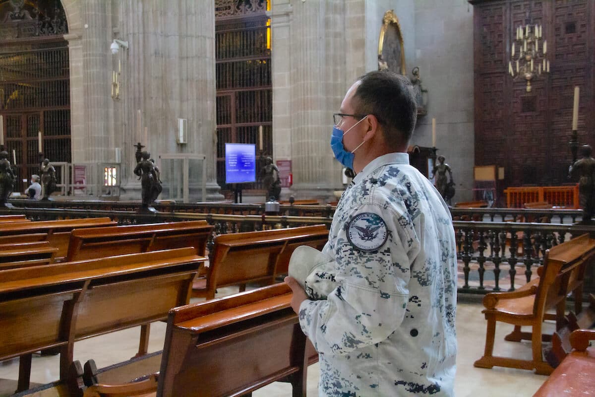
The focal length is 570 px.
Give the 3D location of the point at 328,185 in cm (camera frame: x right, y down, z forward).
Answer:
(81, -33, 1468)

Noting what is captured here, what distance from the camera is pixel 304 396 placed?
282 cm

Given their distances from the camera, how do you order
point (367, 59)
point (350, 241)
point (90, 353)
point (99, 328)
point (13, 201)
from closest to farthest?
point (350, 241) → point (99, 328) → point (90, 353) → point (13, 201) → point (367, 59)

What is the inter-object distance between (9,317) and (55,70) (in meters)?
20.2

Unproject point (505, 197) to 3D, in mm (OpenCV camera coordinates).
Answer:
(6327, -38, 17297)

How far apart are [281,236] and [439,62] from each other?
1549cm

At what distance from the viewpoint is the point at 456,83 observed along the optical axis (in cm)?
1869

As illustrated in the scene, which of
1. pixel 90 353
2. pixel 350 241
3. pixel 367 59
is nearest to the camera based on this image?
pixel 350 241

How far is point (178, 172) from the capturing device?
41.3 feet

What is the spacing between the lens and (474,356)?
14.6 ft

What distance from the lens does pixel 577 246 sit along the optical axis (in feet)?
15.9

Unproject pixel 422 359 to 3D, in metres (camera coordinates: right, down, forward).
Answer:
(0.34, 0.44, 1.55)

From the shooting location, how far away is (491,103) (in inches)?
701

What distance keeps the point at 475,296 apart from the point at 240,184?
763cm

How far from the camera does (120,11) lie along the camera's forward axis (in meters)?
13.2

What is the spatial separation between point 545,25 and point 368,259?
59.0ft

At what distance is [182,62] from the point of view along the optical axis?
12938 mm

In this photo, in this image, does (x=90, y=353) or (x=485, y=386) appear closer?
(x=485, y=386)

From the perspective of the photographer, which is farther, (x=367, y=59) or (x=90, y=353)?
(x=367, y=59)

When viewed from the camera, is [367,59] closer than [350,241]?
No

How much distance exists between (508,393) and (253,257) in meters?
2.31

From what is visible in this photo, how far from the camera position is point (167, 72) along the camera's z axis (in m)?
12.9

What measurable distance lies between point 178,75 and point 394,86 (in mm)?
11903
